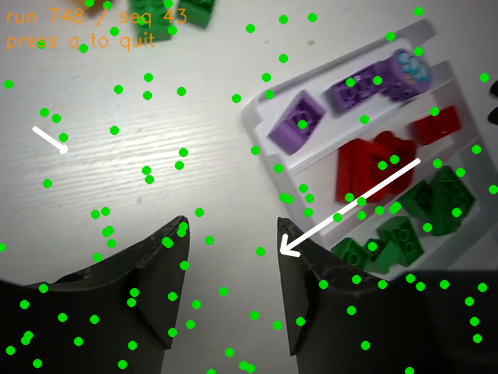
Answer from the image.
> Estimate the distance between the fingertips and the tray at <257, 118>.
That's about 15.4 cm.
